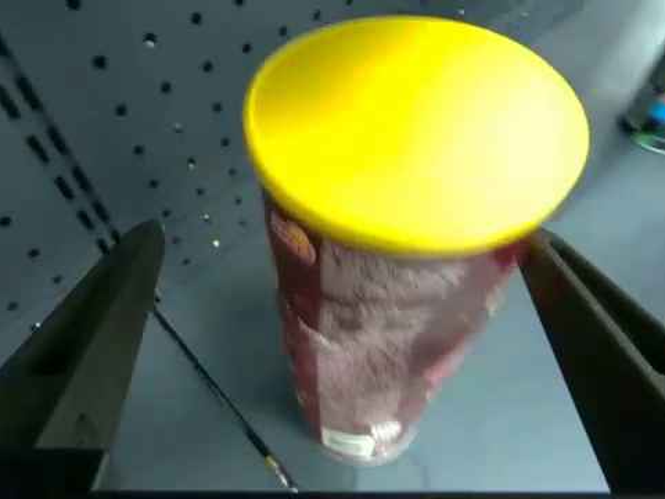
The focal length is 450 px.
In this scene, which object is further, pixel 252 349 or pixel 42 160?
pixel 252 349

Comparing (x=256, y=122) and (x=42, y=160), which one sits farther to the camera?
(x=42, y=160)

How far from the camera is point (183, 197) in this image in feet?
0.92

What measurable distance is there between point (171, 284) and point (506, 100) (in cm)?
25.5

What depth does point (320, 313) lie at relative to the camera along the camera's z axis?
12.1 centimetres

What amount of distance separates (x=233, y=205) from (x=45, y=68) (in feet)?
0.48

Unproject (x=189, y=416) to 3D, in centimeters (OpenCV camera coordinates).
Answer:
(-8.4, 9.7, 26.0)

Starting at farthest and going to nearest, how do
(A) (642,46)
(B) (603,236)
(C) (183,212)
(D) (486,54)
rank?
(A) (642,46) > (B) (603,236) > (C) (183,212) > (D) (486,54)

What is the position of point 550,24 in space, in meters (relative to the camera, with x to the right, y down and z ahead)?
(0.242, -0.251, 0.529)

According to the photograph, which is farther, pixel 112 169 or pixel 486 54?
pixel 112 169

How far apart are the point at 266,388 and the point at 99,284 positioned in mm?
189

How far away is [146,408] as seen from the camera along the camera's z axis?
262 mm

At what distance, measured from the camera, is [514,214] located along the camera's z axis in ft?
0.29

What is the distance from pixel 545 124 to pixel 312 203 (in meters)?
0.05

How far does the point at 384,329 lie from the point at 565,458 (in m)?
0.20

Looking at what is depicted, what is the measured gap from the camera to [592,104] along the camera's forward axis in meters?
0.44

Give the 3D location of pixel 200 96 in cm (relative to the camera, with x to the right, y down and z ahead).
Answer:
(-7.3, -8.4, 25.0)

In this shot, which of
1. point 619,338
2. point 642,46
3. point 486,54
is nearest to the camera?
point 619,338

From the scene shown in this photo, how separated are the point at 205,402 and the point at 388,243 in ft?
0.71

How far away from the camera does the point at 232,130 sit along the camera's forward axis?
0.919 ft

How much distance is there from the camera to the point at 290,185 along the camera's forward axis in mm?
92

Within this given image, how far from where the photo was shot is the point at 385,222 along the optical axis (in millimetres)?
88

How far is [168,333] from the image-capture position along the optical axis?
29.1 cm
